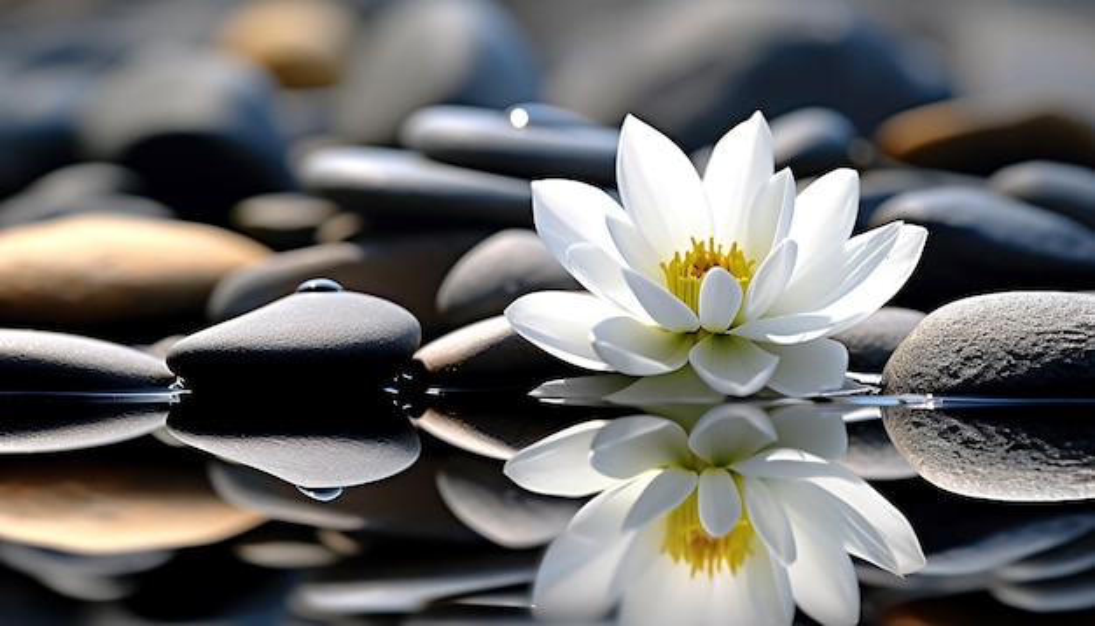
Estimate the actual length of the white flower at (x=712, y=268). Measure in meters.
about 0.116 m
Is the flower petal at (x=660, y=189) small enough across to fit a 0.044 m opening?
yep
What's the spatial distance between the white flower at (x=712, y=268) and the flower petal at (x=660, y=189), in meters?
about 0.042 m
